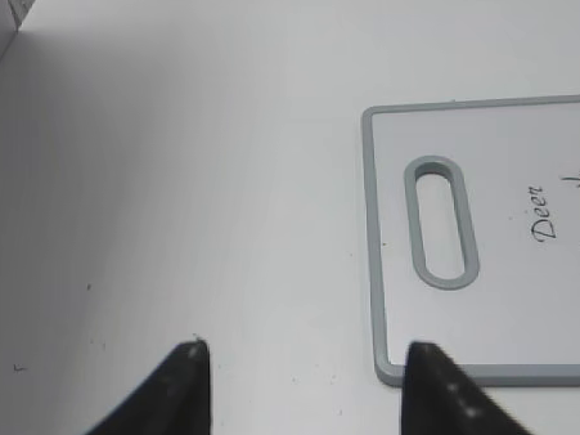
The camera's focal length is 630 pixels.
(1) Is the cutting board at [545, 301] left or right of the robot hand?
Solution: right
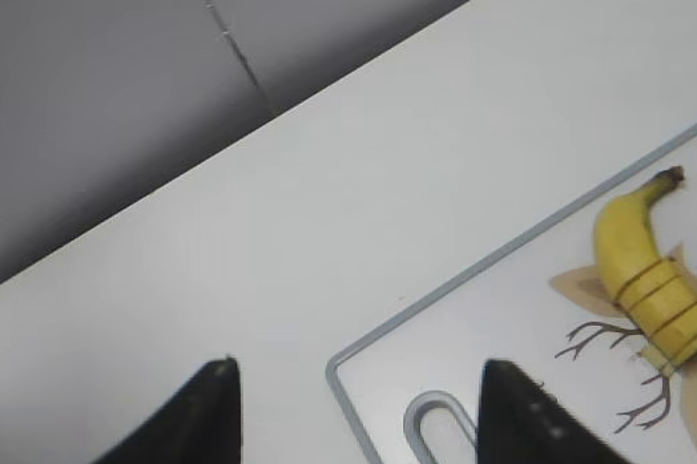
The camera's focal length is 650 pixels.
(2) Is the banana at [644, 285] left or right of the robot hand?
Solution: right
